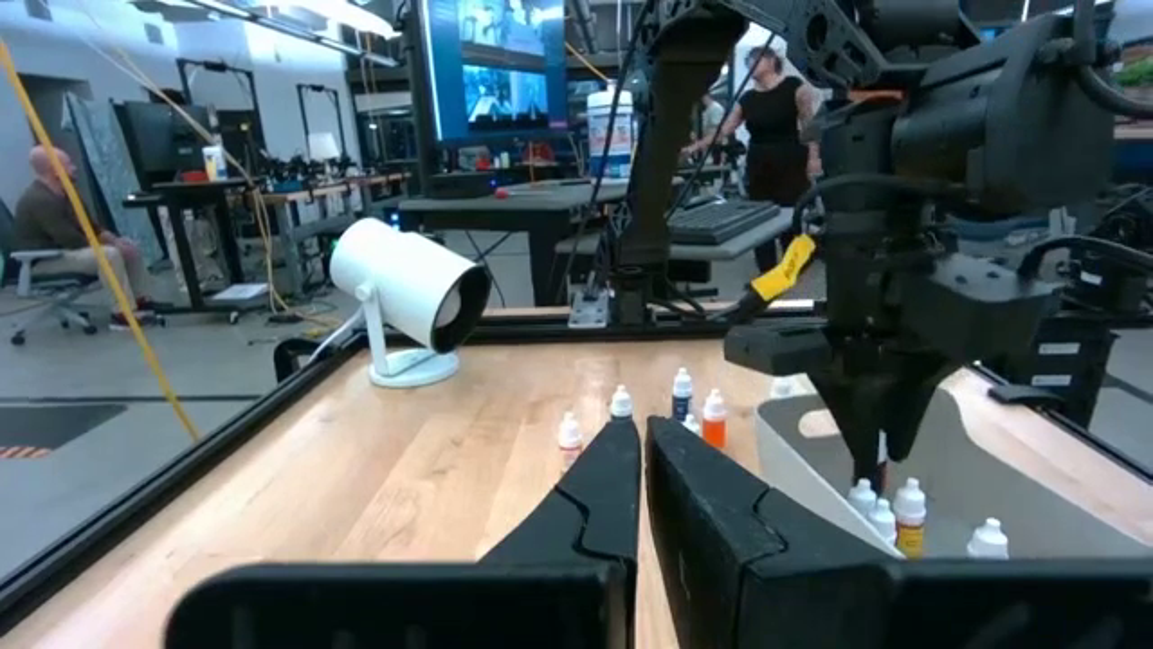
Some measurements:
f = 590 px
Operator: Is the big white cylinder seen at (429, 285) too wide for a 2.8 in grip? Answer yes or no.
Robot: Yes
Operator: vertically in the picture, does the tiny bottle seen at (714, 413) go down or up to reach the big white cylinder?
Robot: Up
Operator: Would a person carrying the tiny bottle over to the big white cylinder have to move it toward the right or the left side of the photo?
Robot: Left
